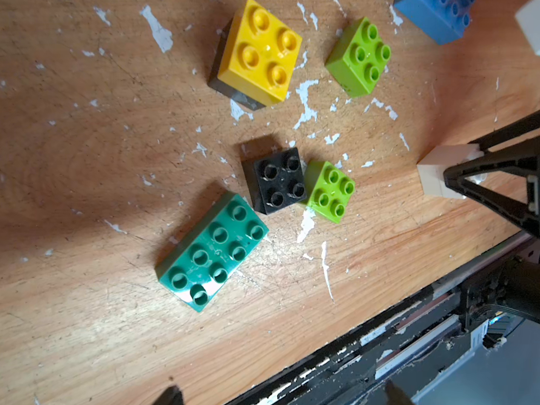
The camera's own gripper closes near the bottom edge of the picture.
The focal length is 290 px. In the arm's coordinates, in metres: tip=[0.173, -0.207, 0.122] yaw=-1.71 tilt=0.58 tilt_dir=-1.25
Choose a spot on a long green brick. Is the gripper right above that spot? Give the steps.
Long green brick: pixel (213, 251)
Where the gripper would land: (205, 300)
Error right in the image ≈ 0.006 m
Error up in the image ≈ 0.026 m
Image right, in the arm's axes = (cos(yaw), sin(yaw)) = (cos(-1.71), sin(-1.71)) = (-0.139, -0.990)
Image up, in the arm's axes = (-sin(yaw), cos(yaw)) = (0.990, -0.139)
Move = error right × image right + error up × image up = 0.006 × (-0.139, -0.990) + 0.026 × (0.990, -0.139) = (0.025, -0.010) m
New position = tip + move = (0.173, -0.207) + (0.025, -0.010) = (0.198, -0.217) m
Length of the move = √(0.025² + (-0.010)²) = 0.027 m
Lined up (within 0.02 m)? 0.027 ≥ 0.02, so no
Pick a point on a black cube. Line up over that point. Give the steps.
Black cube: pixel (275, 179)
Where the gripper would land: (205, 300)
Error right in the image ≈ 0.048 m
Error up in the image ≈ 0.064 m
Image right, in the arm's axes = (cos(yaw), sin(yaw)) = (cos(-1.71), sin(-1.71)) = (-0.139, -0.990)
Image up, in the arm's axes = (-sin(yaw), cos(yaw)) = (0.990, -0.139)
Move = error right × image right + error up × image up = 0.048 × (-0.139, -0.990) + 0.064 × (0.990, -0.139) = (0.057, -0.056) m
New position = tip + move = (0.173, -0.207) + (0.057, -0.056) = (0.230, -0.263) m
Length of the move = √(0.057² + (-0.056)²) = 0.080 m
Lined up already (within 0.02 m)? 0.080 ≥ 0.02, so no
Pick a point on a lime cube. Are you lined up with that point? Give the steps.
Lime cube: pixel (331, 191)
Where the gripper would land: (205, 300)
Error right in the image ≈ 0.091 m
Error up in the image ≈ 0.055 m
Image right, in the arm's axes = (cos(yaw), sin(yaw)) = (cos(-1.71), sin(-1.71)) = (-0.139, -0.990)
Image up, in the arm's axes = (-sin(yaw), cos(yaw)) = (0.990, -0.139)
Move = error right × image right + error up × image up = 0.091 × (-0.139, -0.990) + 0.055 × (0.990, -0.139) = (0.042, -0.098) m
New position = tip + move = (0.173, -0.207) + (0.042, -0.098) = (0.215, -0.305) m
Length of the move = √(0.042² + (-0.098)²) = 0.107 m
Lined up (within 0.02 m)? 0.107 ≥ 0.02, so no
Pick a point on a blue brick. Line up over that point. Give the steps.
Blue brick: pixel (436, 11)
Where the gripper would land: (205, 300)
Error right in the image ≈ 0.183 m
Error up in the image ≈ 0.177 m
Image right, in the arm's axes = (cos(yaw), sin(yaw)) = (cos(-1.71), sin(-1.71)) = (-0.139, -0.990)
Image up, in the arm's axes = (-sin(yaw), cos(yaw)) = (0.990, -0.139)
Move = error right × image right + error up × image up = 0.183 × (-0.139, -0.990) + 0.177 × (0.990, -0.139) = (0.150, -0.206) m
New position = tip + move = (0.173, -0.207) + (0.150, -0.206) = (0.323, -0.413) m
Length of the move = √(0.150² + (-0.206)²) = 0.255 m
Lined up already (within 0.02 m)? 0.255 ≥ 0.02, so no
